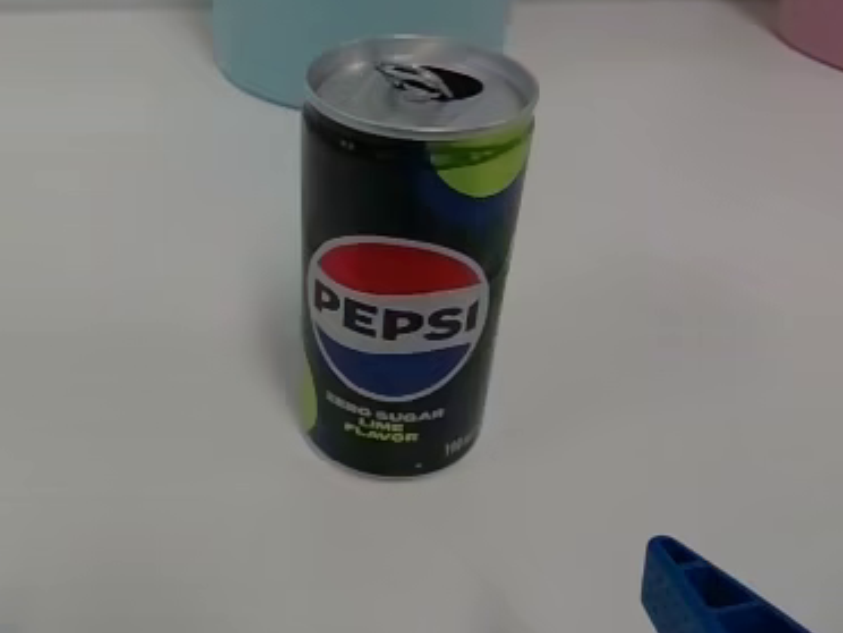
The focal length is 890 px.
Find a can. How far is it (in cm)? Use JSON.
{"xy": [411, 182], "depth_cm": 18.4}
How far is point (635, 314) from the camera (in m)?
0.295
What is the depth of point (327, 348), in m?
0.222
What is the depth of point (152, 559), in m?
0.215
